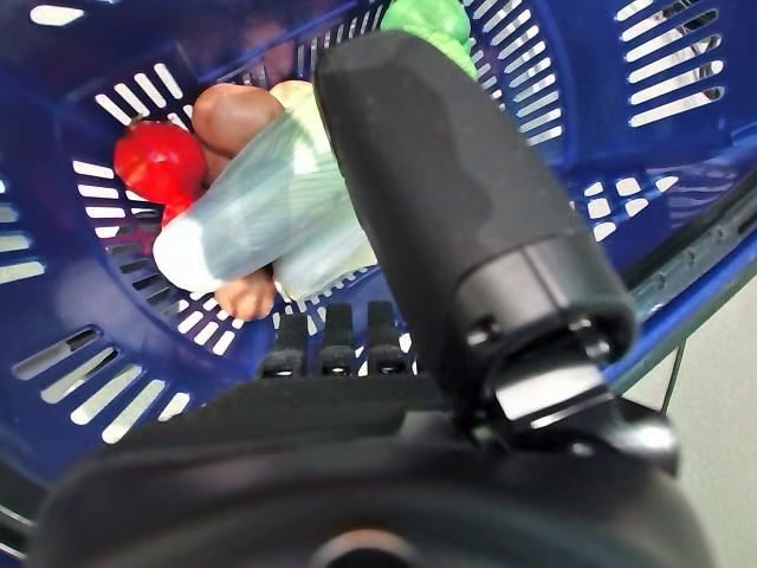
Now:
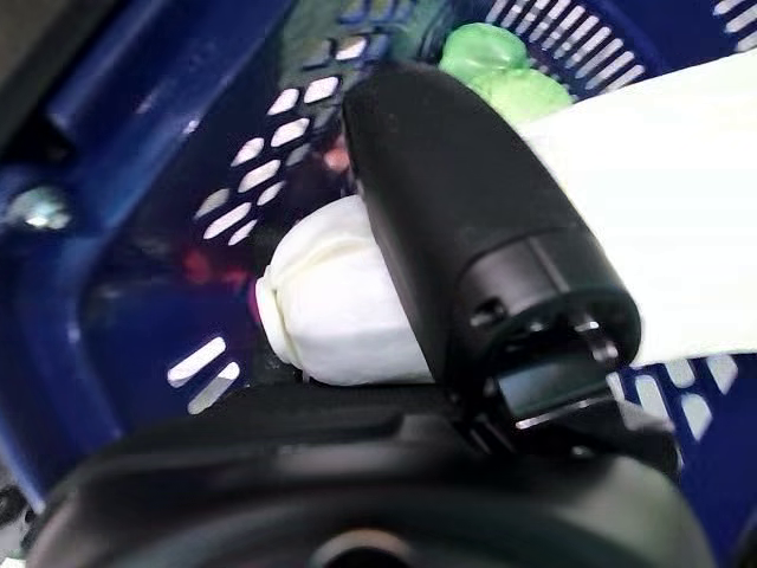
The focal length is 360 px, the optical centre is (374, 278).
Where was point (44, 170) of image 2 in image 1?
out of view
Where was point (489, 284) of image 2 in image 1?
moved
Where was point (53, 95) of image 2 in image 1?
out of view
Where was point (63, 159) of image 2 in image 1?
out of view
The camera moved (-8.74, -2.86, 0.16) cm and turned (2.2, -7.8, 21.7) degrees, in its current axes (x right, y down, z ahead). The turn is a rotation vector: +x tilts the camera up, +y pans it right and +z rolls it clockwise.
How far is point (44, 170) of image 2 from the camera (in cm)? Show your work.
In image 1: out of view, so can't triangulate
Depth by eye ≈ 10.5 cm
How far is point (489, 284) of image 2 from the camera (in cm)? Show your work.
In image 1: it moved, so can't triangulate
Depth by eye ≈ 5.4 cm
